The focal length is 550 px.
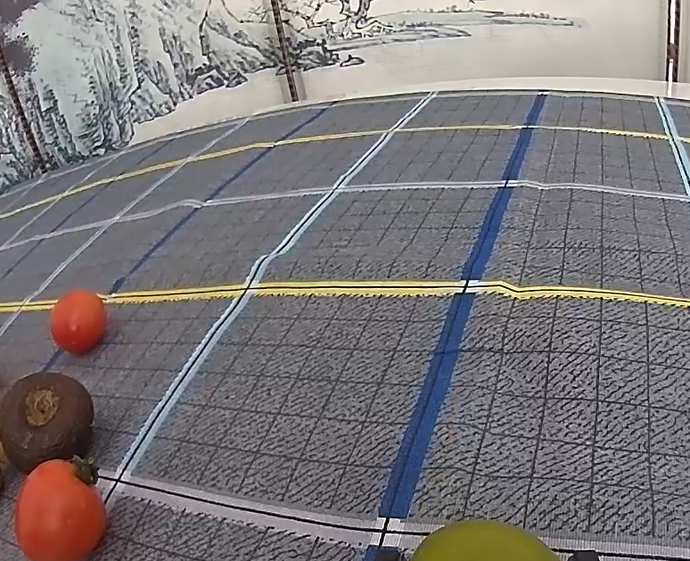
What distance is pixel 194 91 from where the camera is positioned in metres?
0.779

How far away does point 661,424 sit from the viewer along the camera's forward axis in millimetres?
135

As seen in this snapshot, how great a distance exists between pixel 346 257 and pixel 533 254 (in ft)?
0.282

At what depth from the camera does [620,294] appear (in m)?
0.190

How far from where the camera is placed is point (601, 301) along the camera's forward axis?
0.190m

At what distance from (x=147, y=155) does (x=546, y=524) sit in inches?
23.43

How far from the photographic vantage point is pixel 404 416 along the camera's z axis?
0.165 m

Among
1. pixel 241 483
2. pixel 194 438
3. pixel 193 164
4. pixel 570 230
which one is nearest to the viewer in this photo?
pixel 241 483

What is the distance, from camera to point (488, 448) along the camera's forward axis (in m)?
0.145

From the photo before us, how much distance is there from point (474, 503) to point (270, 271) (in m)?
0.166

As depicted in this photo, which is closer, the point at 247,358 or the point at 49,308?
the point at 247,358

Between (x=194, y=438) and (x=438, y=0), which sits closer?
(x=194, y=438)

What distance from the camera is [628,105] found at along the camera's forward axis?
40.2 cm

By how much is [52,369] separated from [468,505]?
0.226 metres

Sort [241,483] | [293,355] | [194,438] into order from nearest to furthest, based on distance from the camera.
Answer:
1. [241,483]
2. [194,438]
3. [293,355]

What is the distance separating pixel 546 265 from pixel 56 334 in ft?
0.765

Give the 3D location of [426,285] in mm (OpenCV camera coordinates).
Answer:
(33, 2, 223)

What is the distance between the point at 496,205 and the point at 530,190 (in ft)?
0.084

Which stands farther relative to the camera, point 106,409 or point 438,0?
point 438,0

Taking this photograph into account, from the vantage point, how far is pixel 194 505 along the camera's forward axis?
6.16 inches

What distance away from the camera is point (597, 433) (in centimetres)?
13.9

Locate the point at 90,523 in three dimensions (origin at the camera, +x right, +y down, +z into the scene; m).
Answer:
(-0.082, 0.066, 0.144)

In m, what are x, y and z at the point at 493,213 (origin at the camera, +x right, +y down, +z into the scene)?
(0.072, -0.035, 0.266)
